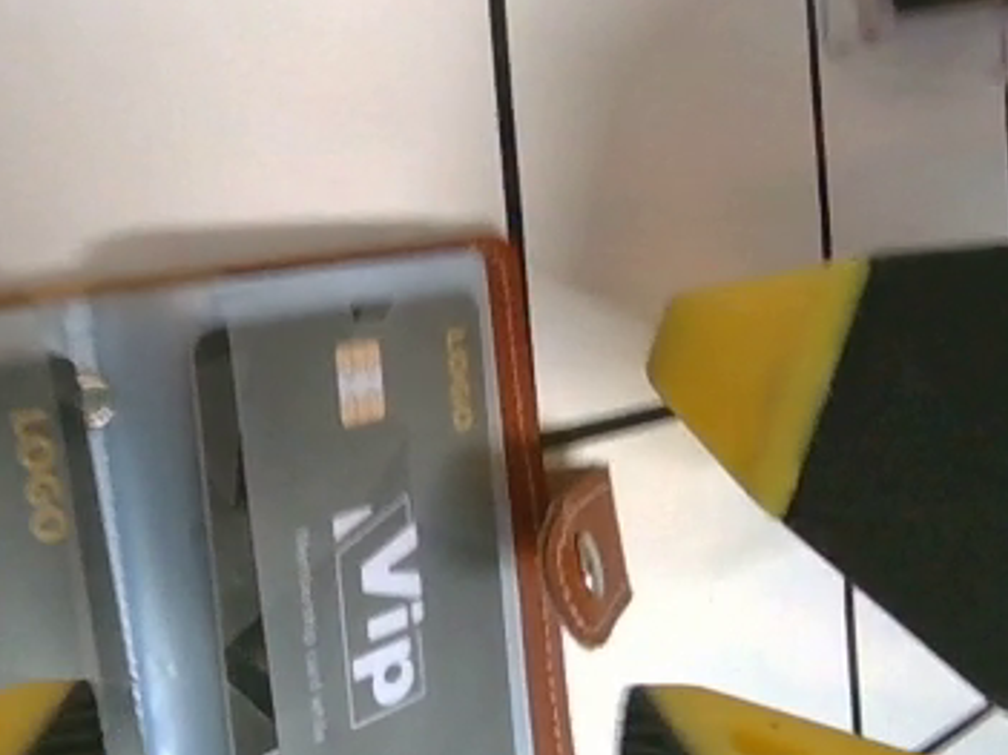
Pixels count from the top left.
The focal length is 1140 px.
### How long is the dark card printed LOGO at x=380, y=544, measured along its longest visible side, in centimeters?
3.0 cm

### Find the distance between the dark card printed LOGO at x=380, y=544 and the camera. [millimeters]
163 mm

